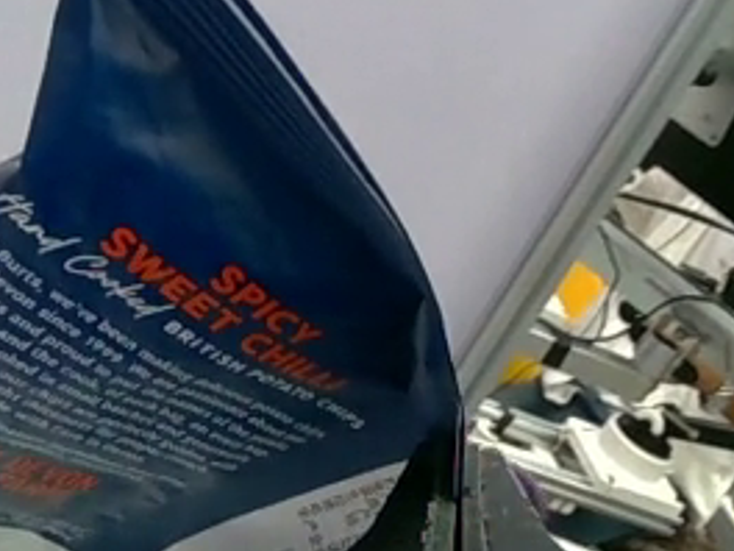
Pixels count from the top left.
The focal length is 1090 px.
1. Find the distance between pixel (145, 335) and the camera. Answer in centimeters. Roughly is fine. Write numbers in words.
fifteen centimetres
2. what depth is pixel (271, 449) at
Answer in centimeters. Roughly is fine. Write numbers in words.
fifteen centimetres
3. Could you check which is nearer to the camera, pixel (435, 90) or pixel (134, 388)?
pixel (134, 388)
